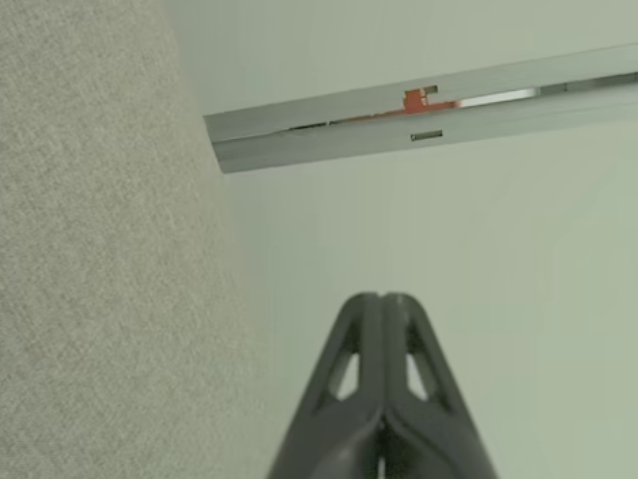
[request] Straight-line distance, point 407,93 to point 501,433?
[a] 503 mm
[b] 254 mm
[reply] a
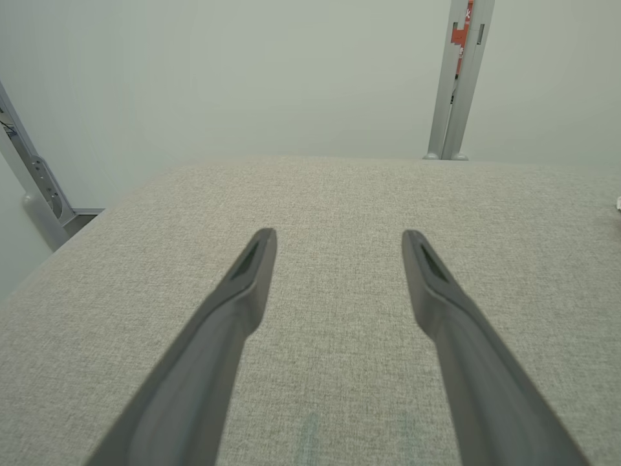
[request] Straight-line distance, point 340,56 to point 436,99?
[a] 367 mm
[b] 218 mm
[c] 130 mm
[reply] b
